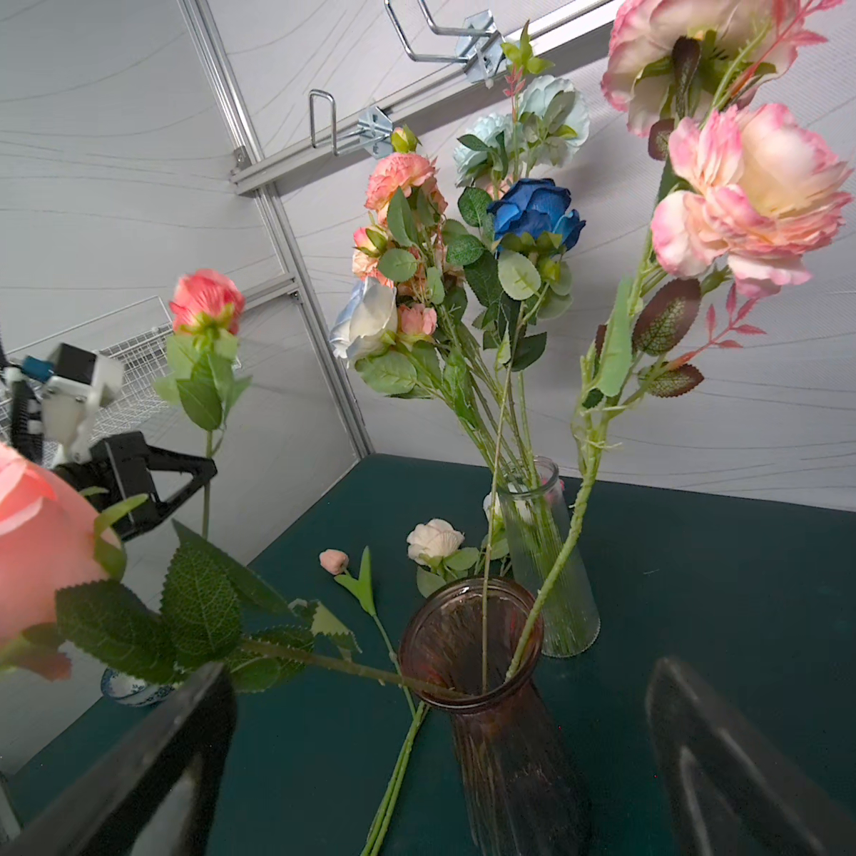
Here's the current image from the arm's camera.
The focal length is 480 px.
Up-down offset from the TCP line to the vase at pixel [525, 789], per the wrist camera?
[1] down by 28.4 cm [2] up by 28.4 cm
=> 1
Depth to the vase at pixel [525, 789], please.
[1] 34.1 cm [2] 65.6 cm [3] 126.1 cm
=> 1
My fingers vs the vase at pixel [525, 789]: how far apart, left to right?
[1] left by 6.4 cm [2] right by 6.4 cm
=> 2
